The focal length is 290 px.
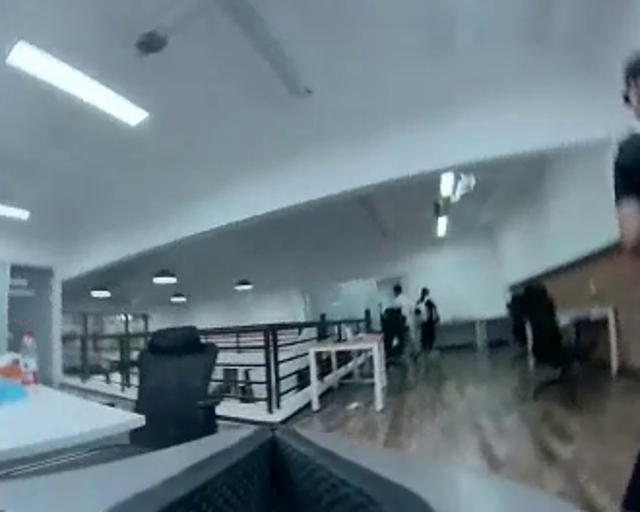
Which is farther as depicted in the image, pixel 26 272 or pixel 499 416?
pixel 26 272

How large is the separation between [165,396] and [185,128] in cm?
336.9

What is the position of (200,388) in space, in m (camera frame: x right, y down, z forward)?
(-0.681, 0.773, 1.500)

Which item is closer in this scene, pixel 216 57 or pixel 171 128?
pixel 216 57

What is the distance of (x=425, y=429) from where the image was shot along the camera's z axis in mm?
2289

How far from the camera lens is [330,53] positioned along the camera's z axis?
274.2 centimetres

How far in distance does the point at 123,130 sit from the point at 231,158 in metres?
1.605

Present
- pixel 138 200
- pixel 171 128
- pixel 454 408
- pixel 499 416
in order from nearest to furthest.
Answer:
pixel 499 416 → pixel 454 408 → pixel 171 128 → pixel 138 200

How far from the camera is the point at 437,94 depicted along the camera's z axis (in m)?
2.734

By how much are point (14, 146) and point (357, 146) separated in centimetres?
477.0

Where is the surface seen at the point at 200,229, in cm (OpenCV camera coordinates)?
(-145.1, -34.2, 339.7)

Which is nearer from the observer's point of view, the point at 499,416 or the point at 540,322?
the point at 499,416

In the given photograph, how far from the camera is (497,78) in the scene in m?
2.539

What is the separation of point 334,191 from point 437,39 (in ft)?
6.229

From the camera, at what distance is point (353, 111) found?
3004mm

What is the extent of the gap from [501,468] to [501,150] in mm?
2480

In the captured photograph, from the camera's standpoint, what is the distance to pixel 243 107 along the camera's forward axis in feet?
10.912

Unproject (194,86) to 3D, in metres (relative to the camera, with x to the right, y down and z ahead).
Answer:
(-1.340, -1.948, 2.895)

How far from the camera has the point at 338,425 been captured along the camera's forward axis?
2553 mm

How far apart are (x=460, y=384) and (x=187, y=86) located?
504.0cm

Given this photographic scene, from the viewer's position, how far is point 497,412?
2.431m

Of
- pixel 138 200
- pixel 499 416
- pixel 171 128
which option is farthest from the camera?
pixel 138 200

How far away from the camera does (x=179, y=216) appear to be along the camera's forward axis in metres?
3.578
